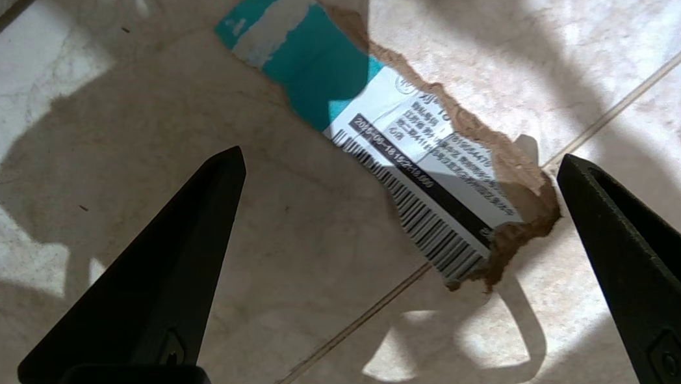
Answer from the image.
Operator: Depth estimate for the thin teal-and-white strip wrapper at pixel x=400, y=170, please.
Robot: 0.129 meters
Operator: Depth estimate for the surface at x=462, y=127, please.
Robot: 0.126 meters
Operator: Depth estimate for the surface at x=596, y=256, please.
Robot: 0.097 meters
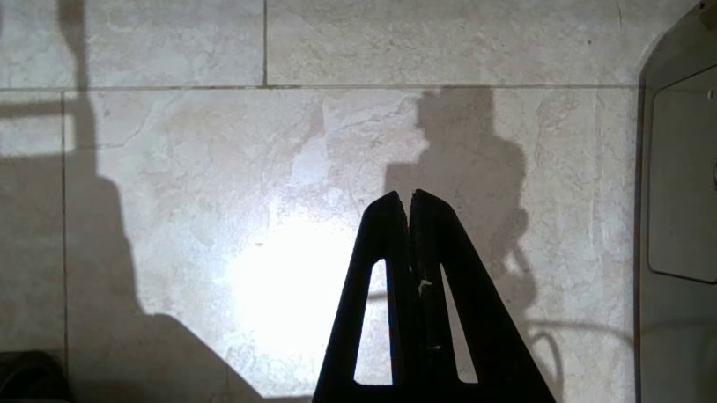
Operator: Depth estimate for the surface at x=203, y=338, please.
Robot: 0.555 meters
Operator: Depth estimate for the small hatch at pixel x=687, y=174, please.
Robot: 0.461 meters
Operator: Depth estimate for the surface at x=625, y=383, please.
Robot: 0.552 meters
